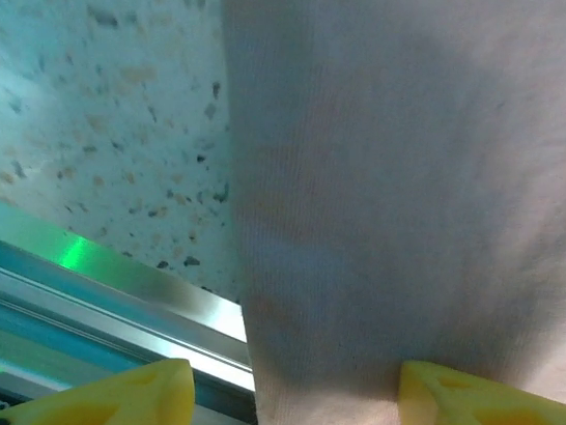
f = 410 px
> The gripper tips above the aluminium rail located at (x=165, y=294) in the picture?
No.
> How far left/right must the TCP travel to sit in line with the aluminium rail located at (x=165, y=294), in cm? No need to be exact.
3 cm to the left.
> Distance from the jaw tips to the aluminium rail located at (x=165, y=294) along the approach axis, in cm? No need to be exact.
Roughly 2 cm.
